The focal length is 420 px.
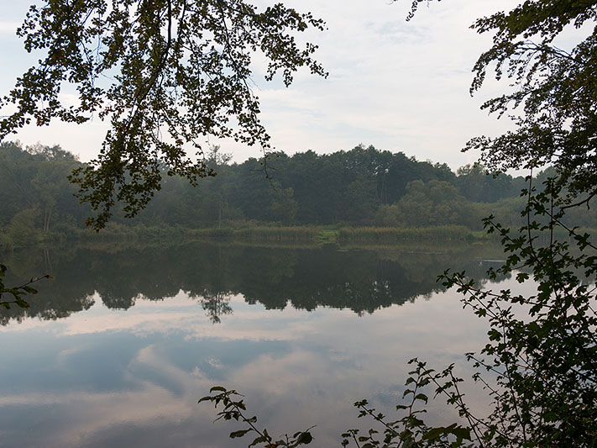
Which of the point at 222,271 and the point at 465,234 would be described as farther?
the point at 465,234

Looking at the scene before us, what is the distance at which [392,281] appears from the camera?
760 inches

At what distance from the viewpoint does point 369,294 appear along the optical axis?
1596 cm

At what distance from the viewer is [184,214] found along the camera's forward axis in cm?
5359

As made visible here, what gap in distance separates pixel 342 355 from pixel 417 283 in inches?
415

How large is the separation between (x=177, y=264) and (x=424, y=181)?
52.5 metres

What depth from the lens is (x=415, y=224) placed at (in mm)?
52259

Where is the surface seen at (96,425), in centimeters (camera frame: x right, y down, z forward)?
(-290, 291, 599)

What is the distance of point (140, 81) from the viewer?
12.6 ft

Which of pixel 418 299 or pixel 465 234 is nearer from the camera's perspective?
pixel 418 299

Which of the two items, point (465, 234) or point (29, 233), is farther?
point (465, 234)

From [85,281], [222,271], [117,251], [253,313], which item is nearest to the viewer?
[253,313]

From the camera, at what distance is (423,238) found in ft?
146

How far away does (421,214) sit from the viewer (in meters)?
51.9

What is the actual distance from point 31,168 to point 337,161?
128 feet

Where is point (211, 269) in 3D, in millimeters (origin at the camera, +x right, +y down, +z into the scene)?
(-4777, 2483, 22795)

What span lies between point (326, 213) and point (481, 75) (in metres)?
53.3

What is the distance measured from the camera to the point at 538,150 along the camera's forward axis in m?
5.92

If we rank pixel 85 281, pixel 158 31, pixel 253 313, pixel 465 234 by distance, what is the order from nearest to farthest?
1. pixel 158 31
2. pixel 253 313
3. pixel 85 281
4. pixel 465 234

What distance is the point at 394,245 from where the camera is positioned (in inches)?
1542

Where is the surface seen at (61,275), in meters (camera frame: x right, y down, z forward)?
(-11.37, 2.46, 19.95)

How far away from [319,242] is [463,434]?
1627 inches

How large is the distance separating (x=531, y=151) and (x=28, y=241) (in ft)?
130
